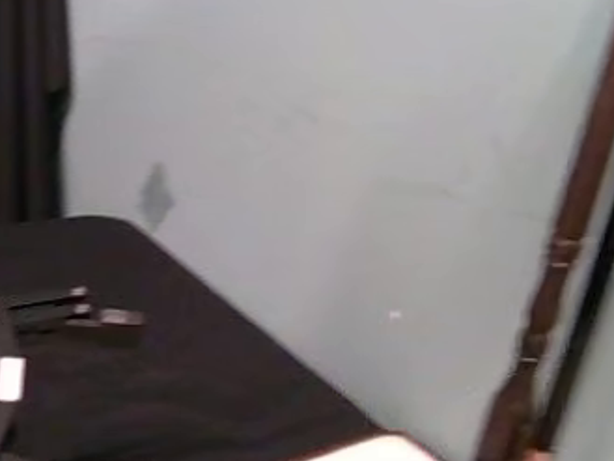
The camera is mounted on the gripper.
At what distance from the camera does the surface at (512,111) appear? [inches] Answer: 15.8 inches
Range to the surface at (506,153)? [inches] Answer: 16.1 inches
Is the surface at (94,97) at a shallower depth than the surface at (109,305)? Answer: no
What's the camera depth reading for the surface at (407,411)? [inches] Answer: 19.2 inches
